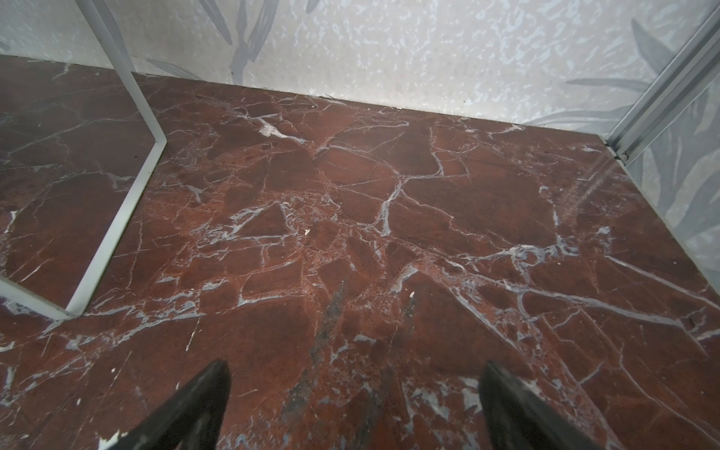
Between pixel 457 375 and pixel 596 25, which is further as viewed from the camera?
pixel 596 25

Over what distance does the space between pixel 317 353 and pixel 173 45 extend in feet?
1.671

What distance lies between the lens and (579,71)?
1.112ft

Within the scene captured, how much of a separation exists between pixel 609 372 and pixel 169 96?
54.8 centimetres

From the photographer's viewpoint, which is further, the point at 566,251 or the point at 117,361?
the point at 566,251

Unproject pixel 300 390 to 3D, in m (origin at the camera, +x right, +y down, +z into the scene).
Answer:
(-0.031, 0.093, 0.154)

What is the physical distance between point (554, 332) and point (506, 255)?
6.3 centimetres

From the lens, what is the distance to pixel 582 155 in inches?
12.46

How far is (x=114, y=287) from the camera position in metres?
0.189

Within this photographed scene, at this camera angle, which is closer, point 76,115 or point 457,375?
point 457,375

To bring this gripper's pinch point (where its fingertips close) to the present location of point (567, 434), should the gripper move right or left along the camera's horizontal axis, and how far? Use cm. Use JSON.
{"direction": "right", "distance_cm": 5.3}

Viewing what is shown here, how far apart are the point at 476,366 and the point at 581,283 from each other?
0.398 ft

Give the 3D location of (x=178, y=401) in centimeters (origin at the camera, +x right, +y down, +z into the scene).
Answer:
(-4.9, 4.7, 7.2)

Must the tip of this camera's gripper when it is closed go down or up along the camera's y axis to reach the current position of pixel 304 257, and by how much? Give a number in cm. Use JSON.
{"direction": "up", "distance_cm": 2.7}

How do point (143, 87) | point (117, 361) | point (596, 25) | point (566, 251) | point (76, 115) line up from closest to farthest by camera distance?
point (117, 361), point (566, 251), point (596, 25), point (76, 115), point (143, 87)

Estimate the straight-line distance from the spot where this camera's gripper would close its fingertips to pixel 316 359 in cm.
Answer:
8.0

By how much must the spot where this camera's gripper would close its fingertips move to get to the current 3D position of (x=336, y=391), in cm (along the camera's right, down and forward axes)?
(-0.8, 4.4, 6.0)

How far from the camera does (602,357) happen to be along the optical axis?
173 mm

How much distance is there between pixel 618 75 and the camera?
333 mm

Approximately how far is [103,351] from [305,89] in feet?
1.303

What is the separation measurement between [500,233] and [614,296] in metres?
0.091

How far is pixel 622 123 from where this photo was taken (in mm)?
361

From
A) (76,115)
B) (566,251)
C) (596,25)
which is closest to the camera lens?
(566,251)

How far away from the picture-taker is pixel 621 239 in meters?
0.238

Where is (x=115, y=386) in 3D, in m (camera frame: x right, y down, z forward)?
(-0.141, 0.090, 0.151)

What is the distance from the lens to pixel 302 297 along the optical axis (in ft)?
0.624

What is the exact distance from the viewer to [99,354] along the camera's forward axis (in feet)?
0.530
